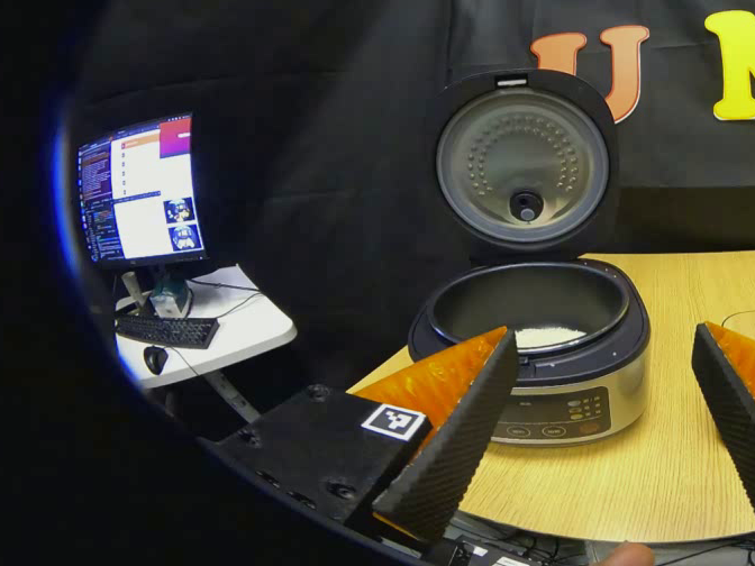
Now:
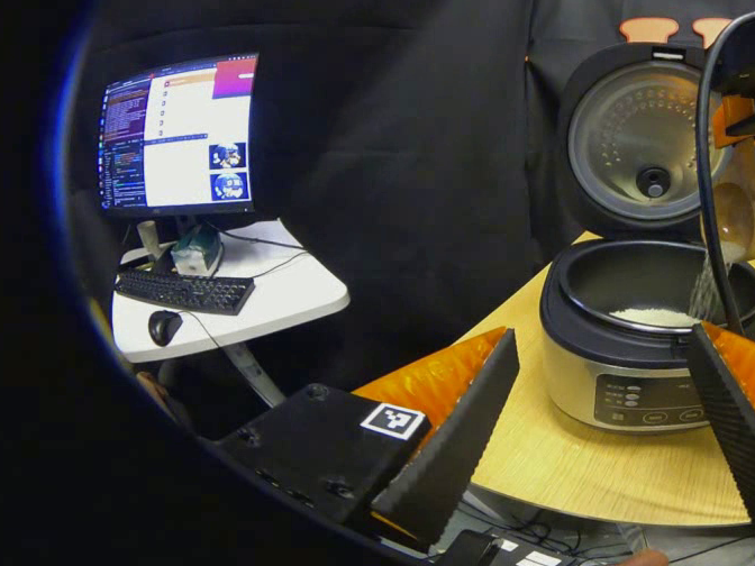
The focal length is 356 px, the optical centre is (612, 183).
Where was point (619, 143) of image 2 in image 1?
[487, 171]
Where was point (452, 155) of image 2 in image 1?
[384, 190]
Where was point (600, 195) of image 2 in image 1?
[479, 223]
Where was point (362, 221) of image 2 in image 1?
[311, 261]
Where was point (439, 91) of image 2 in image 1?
[365, 129]
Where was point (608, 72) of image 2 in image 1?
[460, 105]
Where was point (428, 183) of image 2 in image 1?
[366, 219]
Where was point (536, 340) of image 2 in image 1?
hidden
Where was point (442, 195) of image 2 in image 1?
[380, 230]
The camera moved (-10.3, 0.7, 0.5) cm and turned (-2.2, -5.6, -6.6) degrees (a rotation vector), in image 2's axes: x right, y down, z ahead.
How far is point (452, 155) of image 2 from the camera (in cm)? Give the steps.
Match in image 1: (384, 190)
Lens distortion: too large to triangulate
Estimated depth ≈ 85.4 cm
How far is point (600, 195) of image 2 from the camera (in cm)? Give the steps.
Match in image 1: (479, 223)
Lens distortion: too large to triangulate
Estimated depth ≈ 38.4 cm
